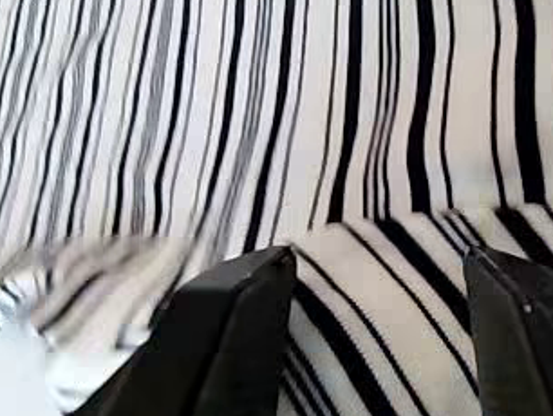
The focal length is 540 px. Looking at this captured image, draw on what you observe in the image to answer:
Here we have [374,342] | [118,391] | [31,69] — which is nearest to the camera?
[118,391]

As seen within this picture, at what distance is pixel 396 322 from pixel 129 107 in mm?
125

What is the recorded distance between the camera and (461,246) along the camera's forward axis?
0.324 feet

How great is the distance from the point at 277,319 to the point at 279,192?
0.196 feet

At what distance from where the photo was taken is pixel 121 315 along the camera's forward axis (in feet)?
0.418

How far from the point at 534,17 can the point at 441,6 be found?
24 millimetres

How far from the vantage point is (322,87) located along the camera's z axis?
0.144m

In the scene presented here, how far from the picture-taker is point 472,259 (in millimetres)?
76

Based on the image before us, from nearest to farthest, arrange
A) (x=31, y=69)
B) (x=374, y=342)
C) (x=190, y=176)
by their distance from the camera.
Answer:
1. (x=374, y=342)
2. (x=190, y=176)
3. (x=31, y=69)

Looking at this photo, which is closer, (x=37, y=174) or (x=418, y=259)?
(x=418, y=259)

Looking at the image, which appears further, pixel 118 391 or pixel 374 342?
pixel 374 342

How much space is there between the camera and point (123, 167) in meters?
0.181

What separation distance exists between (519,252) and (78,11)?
0.197 metres

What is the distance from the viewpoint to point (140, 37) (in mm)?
200

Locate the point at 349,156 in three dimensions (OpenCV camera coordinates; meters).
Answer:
(0.017, -0.012, 0.130)

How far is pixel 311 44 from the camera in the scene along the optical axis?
152 mm

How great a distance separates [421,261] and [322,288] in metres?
0.021

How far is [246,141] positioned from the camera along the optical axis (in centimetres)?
15.4

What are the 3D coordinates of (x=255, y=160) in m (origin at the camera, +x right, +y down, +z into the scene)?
(-0.005, -0.012, 0.149)

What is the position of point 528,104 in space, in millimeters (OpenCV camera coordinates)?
(52, -22, 107)

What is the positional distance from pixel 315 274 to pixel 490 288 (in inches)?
1.75

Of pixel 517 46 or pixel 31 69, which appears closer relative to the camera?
pixel 517 46

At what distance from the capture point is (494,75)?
0.115 meters
